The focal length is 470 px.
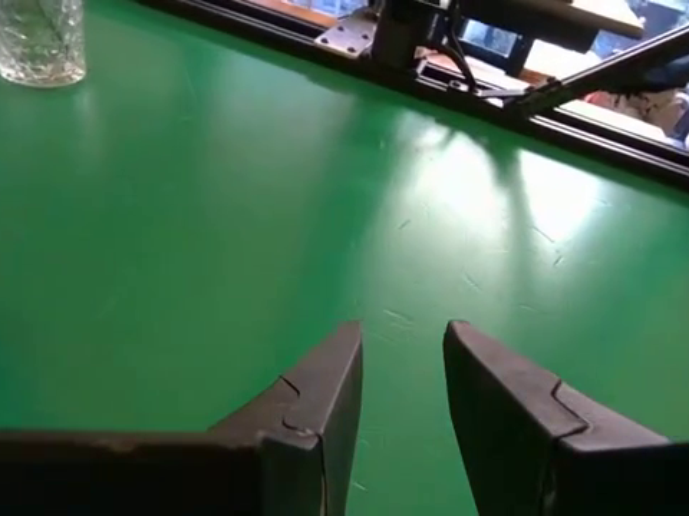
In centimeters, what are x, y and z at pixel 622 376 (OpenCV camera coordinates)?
(17.1, 7.3, 28.3)

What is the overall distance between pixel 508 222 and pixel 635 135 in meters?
0.251

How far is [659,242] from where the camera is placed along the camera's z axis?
0.412m

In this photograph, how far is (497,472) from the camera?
71mm

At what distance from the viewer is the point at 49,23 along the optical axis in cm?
33.9

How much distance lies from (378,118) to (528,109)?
16.1 cm

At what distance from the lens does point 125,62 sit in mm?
425

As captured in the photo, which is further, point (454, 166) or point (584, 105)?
point (584, 105)

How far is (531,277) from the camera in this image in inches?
13.12

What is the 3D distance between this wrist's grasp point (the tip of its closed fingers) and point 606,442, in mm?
58

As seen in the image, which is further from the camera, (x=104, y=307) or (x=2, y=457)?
(x=104, y=307)

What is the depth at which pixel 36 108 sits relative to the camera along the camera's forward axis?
343 mm

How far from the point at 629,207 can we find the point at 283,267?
35.9cm

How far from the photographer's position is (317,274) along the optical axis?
0.939 feet

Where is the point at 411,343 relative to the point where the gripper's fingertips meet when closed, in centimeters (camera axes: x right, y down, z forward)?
(2.7, 2.9, 15.5)

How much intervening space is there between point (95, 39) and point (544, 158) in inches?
18.19

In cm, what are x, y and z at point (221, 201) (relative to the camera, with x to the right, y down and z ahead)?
(-8.3, -3.8, 31.5)

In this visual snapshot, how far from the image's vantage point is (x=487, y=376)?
0.247ft

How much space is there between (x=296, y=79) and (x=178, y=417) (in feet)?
1.247

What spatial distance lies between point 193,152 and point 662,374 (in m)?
0.356

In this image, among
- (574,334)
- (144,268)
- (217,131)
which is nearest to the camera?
(144,268)

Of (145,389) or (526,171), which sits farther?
(526,171)

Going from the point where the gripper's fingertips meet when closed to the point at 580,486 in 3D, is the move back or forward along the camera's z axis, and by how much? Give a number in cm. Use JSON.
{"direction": "back", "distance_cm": 6.0}

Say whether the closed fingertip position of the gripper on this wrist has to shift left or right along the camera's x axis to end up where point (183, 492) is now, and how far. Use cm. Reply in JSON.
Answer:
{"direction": "left", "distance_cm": 2.3}

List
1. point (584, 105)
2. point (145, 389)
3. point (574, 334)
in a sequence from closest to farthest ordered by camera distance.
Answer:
point (145, 389) < point (574, 334) < point (584, 105)

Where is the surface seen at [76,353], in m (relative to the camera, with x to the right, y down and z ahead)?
(-0.123, 0.044, 0.213)

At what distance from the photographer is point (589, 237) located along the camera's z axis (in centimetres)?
39.2
